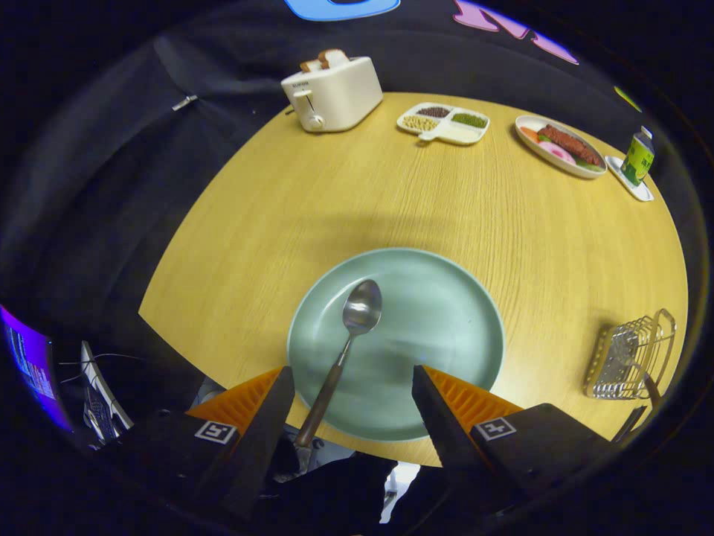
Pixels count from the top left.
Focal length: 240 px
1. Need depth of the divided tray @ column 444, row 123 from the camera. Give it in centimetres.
35.9 centimetres.
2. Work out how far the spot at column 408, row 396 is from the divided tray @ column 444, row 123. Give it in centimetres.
49.3 centimetres.
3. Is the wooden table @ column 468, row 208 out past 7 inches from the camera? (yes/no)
Yes.
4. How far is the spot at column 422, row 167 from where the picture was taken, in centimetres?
32.8 centimetres.
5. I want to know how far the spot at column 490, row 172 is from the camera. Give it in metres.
0.300 metres.
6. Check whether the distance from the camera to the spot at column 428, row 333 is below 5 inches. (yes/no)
No.
